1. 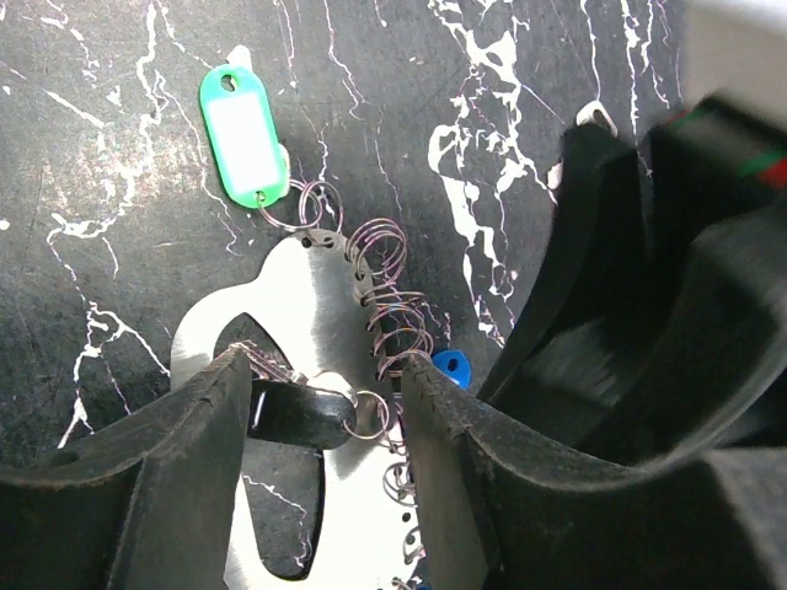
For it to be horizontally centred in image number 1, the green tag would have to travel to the right.
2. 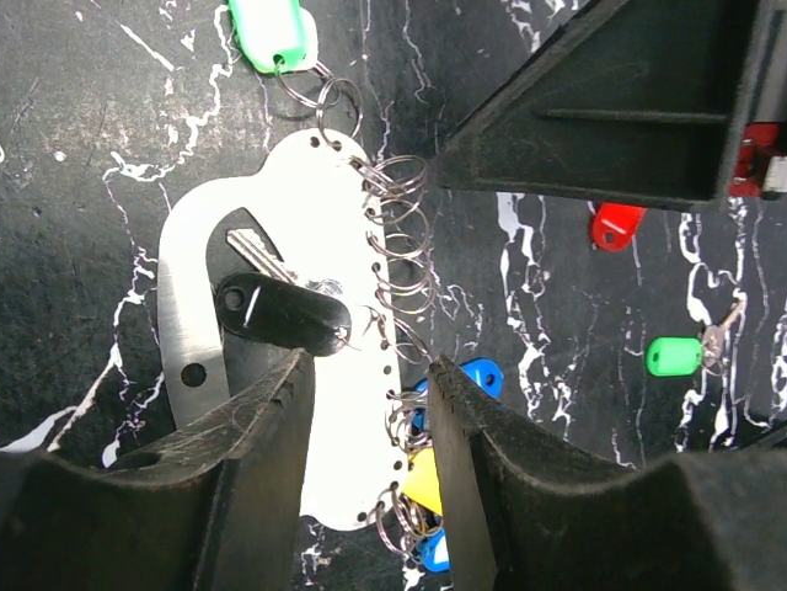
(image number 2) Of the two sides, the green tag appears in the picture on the left.
